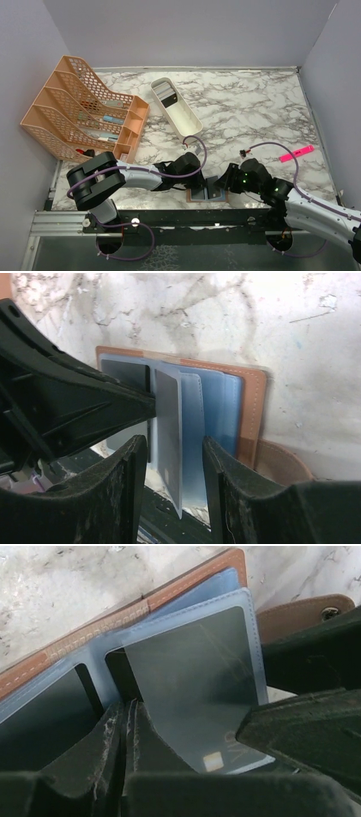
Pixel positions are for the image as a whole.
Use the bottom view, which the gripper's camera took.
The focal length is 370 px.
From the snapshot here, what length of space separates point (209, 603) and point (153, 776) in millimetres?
116

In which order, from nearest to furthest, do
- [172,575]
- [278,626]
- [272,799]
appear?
[272,799], [172,575], [278,626]

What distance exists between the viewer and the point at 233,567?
16.9 centimetres

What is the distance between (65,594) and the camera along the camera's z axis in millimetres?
120

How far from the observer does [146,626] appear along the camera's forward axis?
0.137m

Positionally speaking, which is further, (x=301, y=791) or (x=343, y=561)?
(x=343, y=561)

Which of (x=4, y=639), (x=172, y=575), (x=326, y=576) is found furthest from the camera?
(x=326, y=576)

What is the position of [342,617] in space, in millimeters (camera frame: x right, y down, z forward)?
(67, -27, 160)

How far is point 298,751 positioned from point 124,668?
7.0 cm

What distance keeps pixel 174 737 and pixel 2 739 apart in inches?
2.85

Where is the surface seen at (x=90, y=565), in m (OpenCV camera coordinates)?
(-0.031, -0.040, 0.123)

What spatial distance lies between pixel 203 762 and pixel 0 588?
0.115m

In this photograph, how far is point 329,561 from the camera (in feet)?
0.781

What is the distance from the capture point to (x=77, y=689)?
0.130 m

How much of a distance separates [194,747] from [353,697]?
0.070 m

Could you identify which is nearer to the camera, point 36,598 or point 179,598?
point 36,598

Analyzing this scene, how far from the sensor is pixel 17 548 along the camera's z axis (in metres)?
0.104

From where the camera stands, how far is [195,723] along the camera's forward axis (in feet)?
0.532

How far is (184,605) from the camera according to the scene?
154 mm

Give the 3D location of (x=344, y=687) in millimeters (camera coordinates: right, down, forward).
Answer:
(73, 2, 174)

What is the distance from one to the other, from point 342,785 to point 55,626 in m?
0.117

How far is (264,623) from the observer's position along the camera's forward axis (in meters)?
0.202
